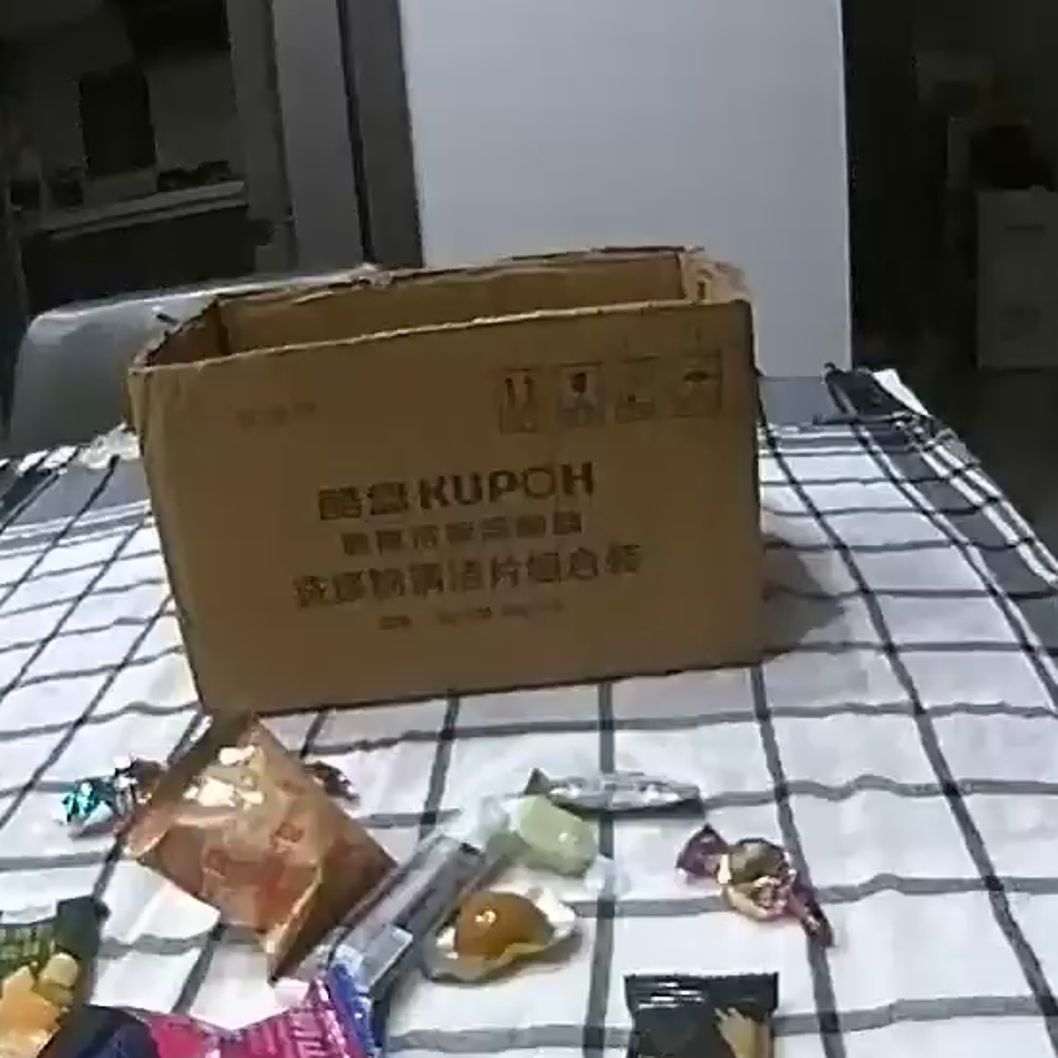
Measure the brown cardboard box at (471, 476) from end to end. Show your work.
Actual size ≈ 22.9 cm
Edges: (156, 509), (756, 447)
Size in the image = √((756 − 156)² + (509 − 447)²) = 603 px
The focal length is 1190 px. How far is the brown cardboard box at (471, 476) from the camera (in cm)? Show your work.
Distance = focal length × actual size ÷ size in the image = 1190 × 22.9 ÷ 603 = 45.2 cm
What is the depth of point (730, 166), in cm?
152.6
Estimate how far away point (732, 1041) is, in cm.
29.1
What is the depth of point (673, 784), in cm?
39.8
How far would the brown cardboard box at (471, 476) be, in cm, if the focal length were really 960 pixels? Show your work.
Distance = focal length × actual size ÷ size in the image = 960 × 22.9 ÷ 603 = 36.5 cm
